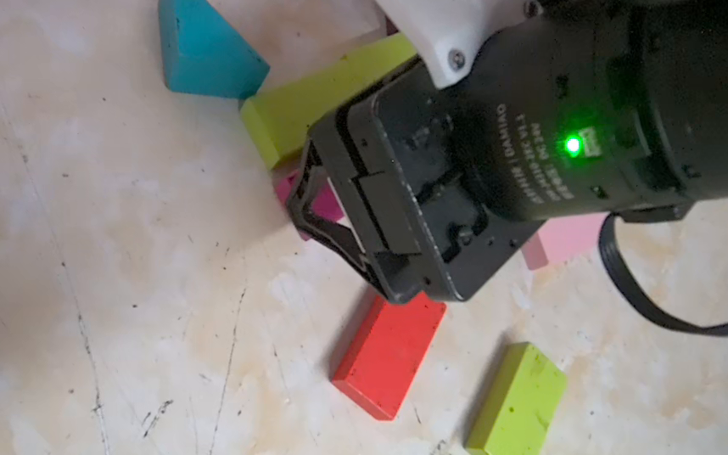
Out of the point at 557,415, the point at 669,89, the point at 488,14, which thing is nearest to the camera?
the point at 669,89

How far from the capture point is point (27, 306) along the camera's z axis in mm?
203

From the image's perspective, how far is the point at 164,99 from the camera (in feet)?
0.83

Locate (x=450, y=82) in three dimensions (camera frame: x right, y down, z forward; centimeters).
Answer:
(2.4, -3.8, 17.1)

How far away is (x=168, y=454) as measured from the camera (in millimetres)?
214

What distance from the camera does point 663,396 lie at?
35.5 cm

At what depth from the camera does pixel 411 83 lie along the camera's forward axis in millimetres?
170

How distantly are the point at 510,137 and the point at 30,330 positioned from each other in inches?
7.05

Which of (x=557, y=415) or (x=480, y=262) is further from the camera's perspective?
(x=557, y=415)

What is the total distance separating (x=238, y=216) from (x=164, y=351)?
65mm

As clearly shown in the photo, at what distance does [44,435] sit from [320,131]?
0.14 m

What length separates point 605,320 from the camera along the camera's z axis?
348 mm

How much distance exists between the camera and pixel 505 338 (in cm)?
30.9

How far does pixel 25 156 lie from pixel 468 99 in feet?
0.56

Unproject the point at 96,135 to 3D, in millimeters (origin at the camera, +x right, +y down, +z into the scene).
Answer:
(-114, -36, 234)

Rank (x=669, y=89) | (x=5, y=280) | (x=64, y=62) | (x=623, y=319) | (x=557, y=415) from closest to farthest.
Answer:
1. (x=669, y=89)
2. (x=5, y=280)
3. (x=64, y=62)
4. (x=557, y=415)
5. (x=623, y=319)

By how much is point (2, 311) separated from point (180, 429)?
0.260 feet

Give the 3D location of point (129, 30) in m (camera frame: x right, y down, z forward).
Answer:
(-0.107, -0.082, 0.254)

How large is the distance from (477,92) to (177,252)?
13.8 centimetres

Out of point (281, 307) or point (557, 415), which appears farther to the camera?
point (557, 415)

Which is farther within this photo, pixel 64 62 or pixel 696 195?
pixel 64 62

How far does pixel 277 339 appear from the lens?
0.816ft

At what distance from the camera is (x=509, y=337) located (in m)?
0.31
